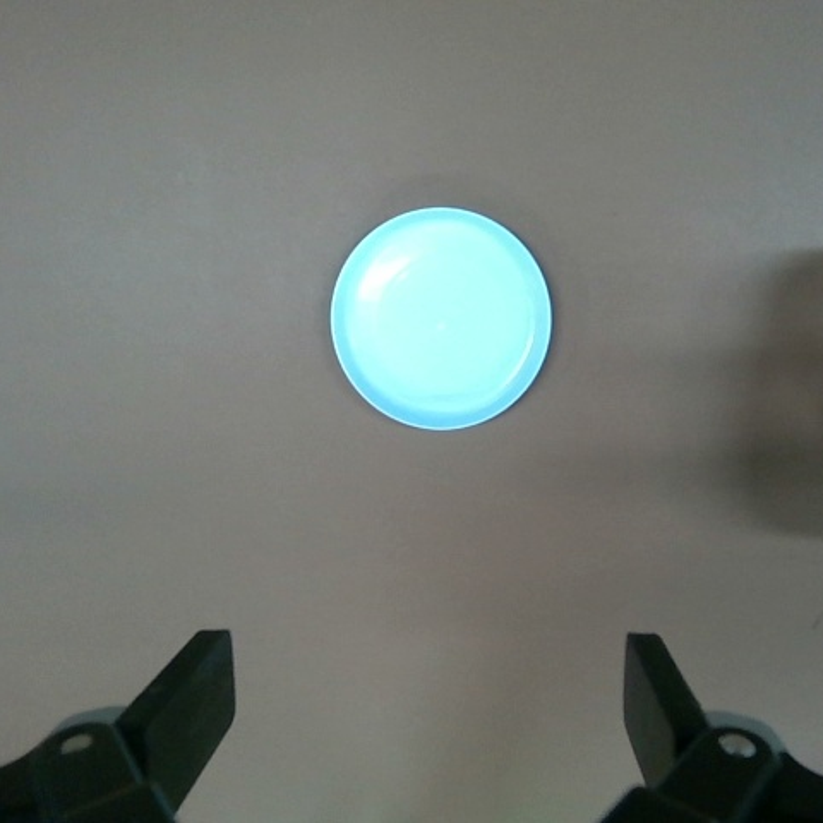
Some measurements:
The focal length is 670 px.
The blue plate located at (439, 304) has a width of 18.5 cm.
